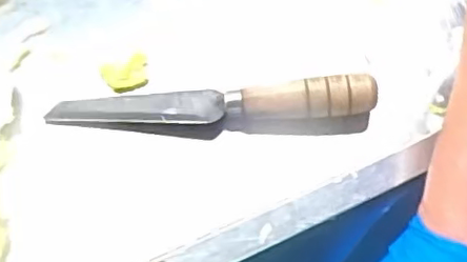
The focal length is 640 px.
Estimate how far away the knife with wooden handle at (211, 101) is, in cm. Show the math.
Endpoints: (49, 111), (378, 95)
True size ~ 20.4 cm
Apparent size = sqrt((378 - 49)**2 + (111 - 95)**2) = 329 px
Distance = focal length * true size / apparent size = 640 * 20.4 / 329 = 39.7 cm
